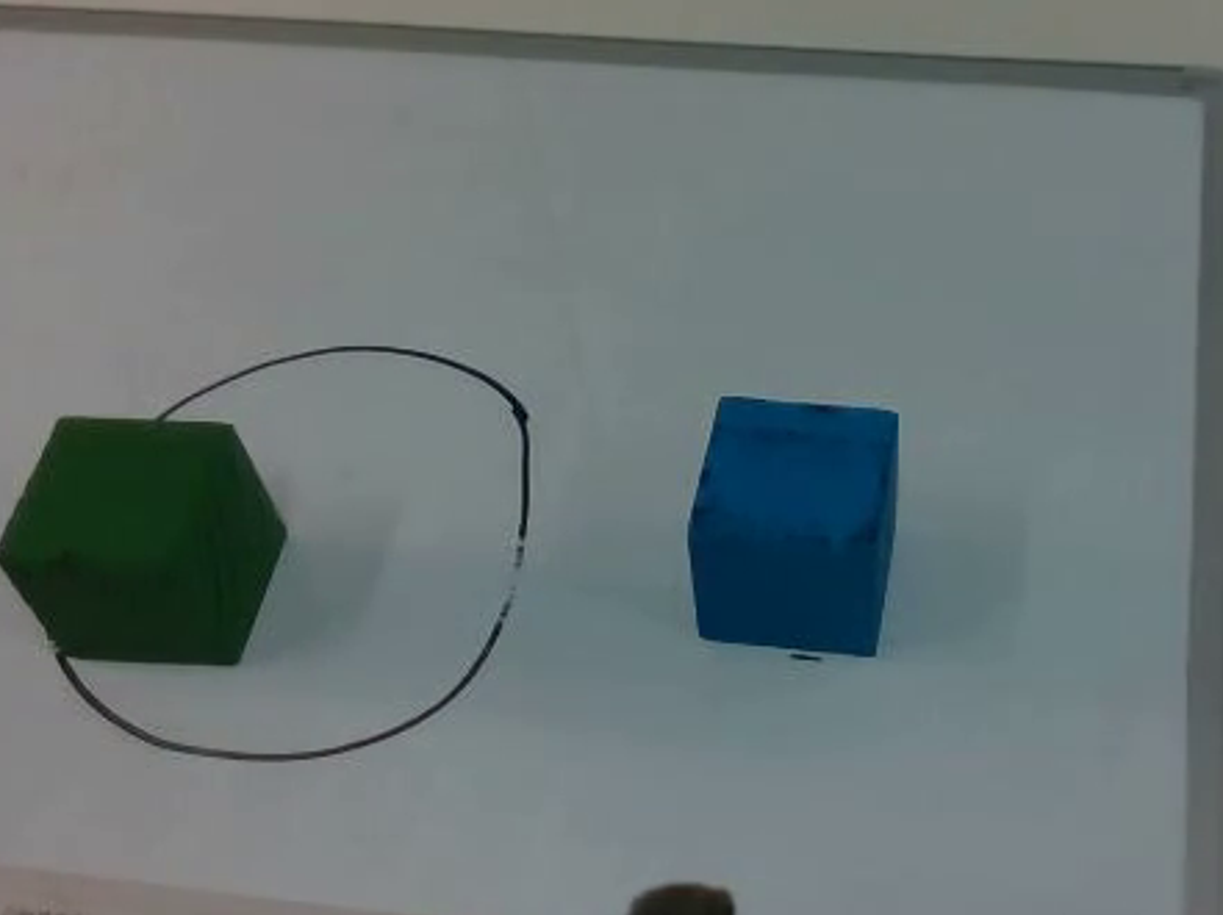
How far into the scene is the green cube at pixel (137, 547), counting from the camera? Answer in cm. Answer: 44.2cm.
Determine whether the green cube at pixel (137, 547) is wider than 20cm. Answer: No.
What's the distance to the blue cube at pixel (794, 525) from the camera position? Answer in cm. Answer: 43.5cm.
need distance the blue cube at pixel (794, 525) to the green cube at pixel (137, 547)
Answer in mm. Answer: 171mm.
